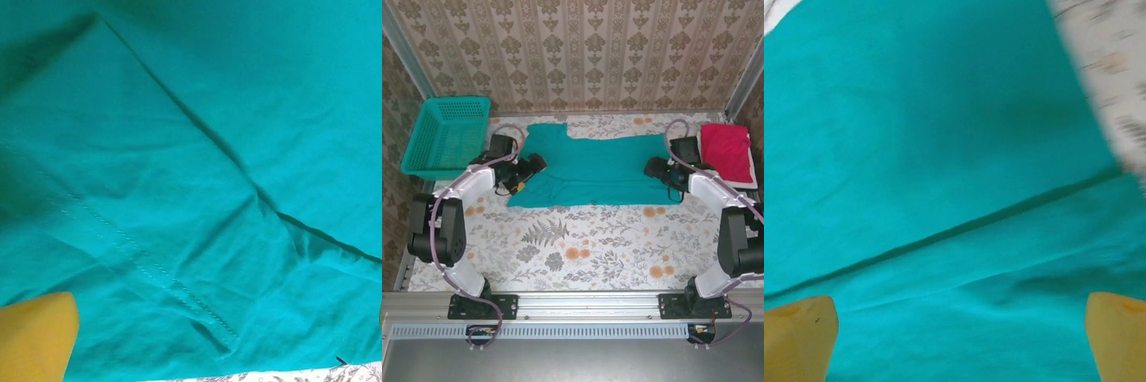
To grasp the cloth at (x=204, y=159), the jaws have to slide left.
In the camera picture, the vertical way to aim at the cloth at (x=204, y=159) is up.
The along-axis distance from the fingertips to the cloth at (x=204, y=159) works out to 3.6 inches.
